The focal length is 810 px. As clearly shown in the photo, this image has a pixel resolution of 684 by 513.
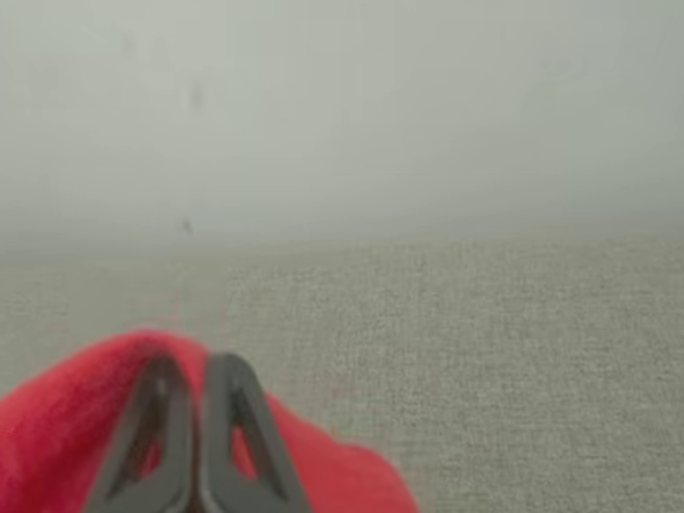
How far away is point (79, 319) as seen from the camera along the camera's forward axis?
249 mm

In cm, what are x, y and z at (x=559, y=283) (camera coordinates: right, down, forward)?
(6.8, 0.9, 26.6)

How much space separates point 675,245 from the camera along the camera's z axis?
283 mm

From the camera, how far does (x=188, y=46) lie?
412mm

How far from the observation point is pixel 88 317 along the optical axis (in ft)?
0.823

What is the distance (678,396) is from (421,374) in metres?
0.069

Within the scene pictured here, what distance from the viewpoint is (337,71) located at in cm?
41.8

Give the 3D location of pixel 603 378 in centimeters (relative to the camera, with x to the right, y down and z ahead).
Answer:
(7.2, 3.4, 23.6)

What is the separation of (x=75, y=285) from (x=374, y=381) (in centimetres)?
10.6

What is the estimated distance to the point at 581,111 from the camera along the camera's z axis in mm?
430

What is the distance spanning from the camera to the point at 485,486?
207mm

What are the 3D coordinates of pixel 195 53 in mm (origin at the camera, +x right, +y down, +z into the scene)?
(-76, -105, 414)

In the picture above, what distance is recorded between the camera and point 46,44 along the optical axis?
1.349 ft

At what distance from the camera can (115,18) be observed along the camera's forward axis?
1.324 feet
